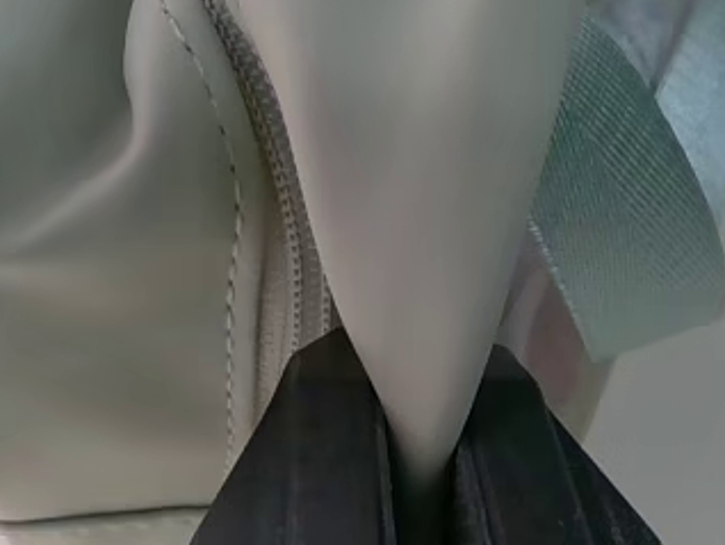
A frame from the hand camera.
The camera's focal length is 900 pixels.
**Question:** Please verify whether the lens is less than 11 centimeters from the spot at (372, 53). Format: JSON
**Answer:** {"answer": true}

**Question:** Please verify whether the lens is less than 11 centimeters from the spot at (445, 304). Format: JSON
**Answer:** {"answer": true}

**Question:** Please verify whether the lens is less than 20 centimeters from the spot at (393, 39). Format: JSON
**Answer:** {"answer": true}

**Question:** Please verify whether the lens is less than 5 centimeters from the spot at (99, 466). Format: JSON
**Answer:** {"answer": false}

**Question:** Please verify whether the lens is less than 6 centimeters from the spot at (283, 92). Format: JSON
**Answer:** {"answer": false}

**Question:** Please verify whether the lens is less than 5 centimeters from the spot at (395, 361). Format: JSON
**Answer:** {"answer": false}

